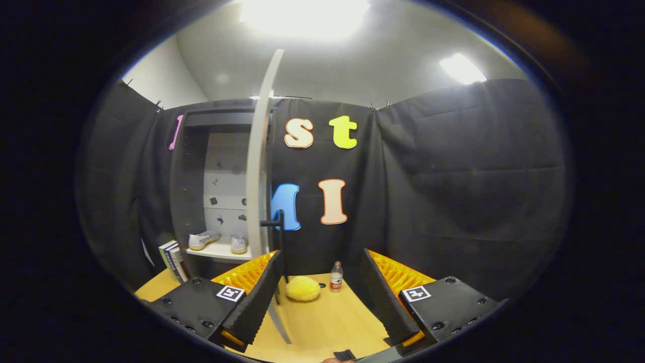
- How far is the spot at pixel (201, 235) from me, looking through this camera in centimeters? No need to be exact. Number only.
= 53
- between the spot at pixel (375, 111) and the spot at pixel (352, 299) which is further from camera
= spot at pixel (375, 111)
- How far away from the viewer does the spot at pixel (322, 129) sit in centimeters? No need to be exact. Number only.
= 102
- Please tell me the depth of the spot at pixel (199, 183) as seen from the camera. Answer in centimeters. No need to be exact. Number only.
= 61
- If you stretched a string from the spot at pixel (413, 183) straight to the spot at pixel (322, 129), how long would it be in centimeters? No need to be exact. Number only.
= 68
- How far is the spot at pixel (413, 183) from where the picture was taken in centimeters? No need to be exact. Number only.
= 82
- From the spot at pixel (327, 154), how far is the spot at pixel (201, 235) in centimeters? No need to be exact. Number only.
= 87
